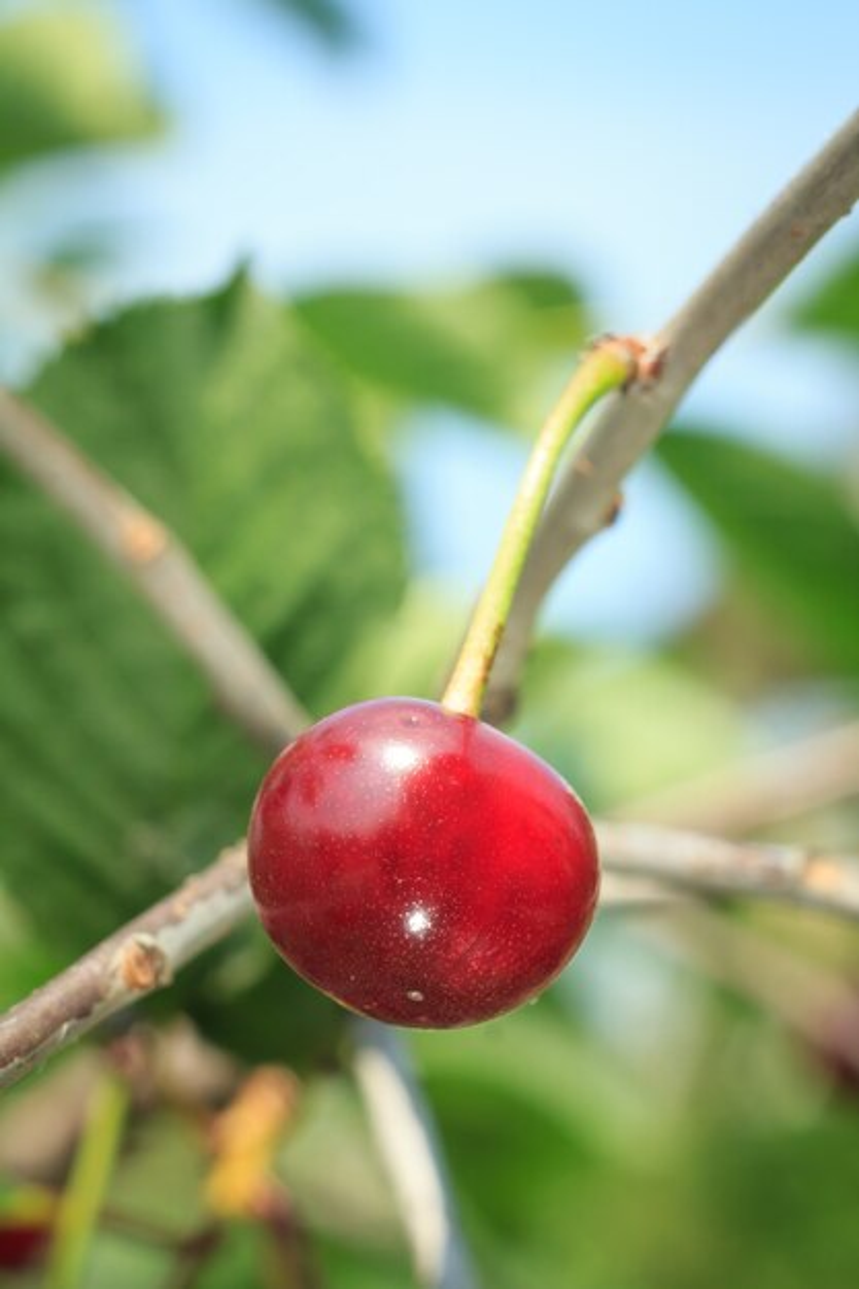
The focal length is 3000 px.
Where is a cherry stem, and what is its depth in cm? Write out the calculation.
Pixel: (528, 509)
Edges: (450, 707), (610, 336)
Size in pixels = √((610 − 450)² + (707 − 336)²) = 404 px
True size ≈ 2.5 cm
Depth = focal length × true size ÷ size in pixels = 3000 × 2.5 ÷ 404 = 18.6 cm
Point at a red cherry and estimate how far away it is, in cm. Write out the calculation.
Pixel: (419, 863)
Edges: (262, 789), (579, 937)
Size in pixels = √((579 − 262)² + (937 − 789)²) = 350 px
True size ≈ 2.1 cm
Depth = focal length × true size ÷ size in pixels = 3000 × 2.1 ÷ 350 = 18.0 cm
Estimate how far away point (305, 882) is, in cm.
17.5
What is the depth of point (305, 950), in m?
0.177
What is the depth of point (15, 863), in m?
0.255
